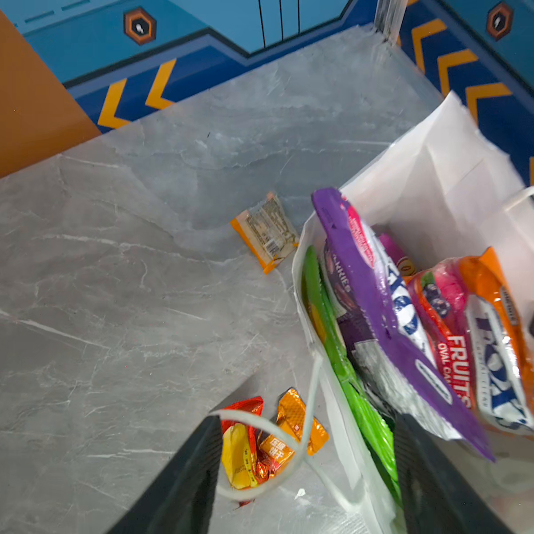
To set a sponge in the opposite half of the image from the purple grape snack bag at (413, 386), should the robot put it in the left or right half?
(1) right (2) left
(2)
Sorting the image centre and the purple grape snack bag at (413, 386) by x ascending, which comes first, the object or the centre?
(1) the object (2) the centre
(2)
